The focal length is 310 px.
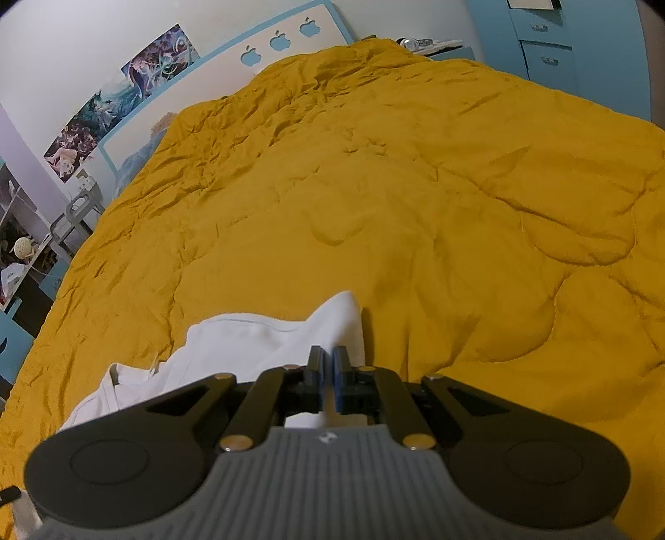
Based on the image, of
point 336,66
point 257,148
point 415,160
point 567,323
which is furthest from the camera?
point 336,66

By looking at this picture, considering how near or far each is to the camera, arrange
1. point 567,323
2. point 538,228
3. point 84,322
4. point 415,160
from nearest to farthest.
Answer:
point 567,323 → point 538,228 → point 415,160 → point 84,322

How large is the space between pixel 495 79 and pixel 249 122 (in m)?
0.809

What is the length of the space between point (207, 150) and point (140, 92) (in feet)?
2.873

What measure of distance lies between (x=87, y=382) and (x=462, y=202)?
0.542m

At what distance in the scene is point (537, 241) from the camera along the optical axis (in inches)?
7.02

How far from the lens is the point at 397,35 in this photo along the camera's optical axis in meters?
1.323

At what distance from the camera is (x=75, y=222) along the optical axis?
129.6 cm

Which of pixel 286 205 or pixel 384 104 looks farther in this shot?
pixel 384 104

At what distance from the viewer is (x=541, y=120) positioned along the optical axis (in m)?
0.272

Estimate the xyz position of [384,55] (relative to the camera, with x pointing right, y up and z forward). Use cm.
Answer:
(22.3, 88.8, 97.1)

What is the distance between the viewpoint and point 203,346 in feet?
0.852

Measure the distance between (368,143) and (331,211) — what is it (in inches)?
6.64

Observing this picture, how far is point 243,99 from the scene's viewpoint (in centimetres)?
104.7

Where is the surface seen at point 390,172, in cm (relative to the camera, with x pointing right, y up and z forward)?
(6.8, 11.8, 32.0)

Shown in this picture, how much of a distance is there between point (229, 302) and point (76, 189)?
6.936 feet

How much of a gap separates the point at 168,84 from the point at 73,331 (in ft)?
4.768

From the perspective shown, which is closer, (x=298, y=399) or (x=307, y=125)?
(x=298, y=399)

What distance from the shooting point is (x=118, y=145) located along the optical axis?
1.411m

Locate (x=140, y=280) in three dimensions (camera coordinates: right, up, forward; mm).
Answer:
(-348, -1, 500)

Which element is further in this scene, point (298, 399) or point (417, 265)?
point (417, 265)

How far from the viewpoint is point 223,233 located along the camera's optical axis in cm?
42.5

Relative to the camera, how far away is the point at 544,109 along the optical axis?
290 millimetres
